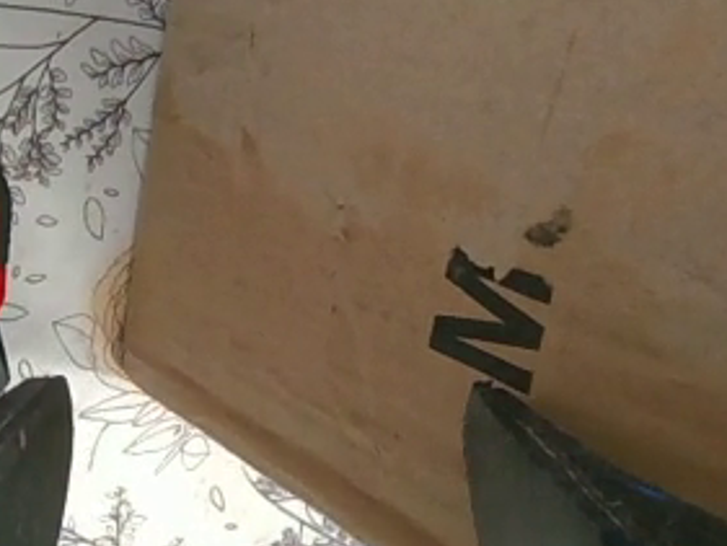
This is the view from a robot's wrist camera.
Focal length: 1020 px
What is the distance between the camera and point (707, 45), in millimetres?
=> About 124mm.
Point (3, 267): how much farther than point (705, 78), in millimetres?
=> My estimate is 68mm.
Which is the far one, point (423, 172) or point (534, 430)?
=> Point (423, 172) is the farther one.
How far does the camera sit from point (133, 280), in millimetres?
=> It's roughly 228mm from the lens.
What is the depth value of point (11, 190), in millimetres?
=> Depth: 206mm.
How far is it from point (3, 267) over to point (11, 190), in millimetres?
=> My estimate is 21mm.
